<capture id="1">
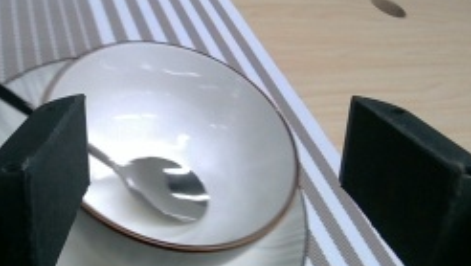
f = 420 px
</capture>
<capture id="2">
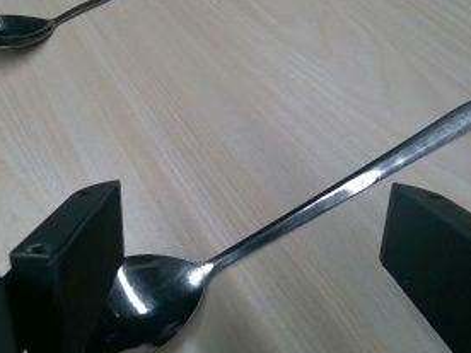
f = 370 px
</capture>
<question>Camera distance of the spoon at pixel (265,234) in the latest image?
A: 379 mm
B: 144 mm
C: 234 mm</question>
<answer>B</answer>
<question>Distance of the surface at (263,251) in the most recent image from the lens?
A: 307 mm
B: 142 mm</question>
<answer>B</answer>
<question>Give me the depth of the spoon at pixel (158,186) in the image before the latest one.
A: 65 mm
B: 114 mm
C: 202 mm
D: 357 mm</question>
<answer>C</answer>
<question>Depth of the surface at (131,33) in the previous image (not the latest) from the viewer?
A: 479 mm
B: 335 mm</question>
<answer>B</answer>
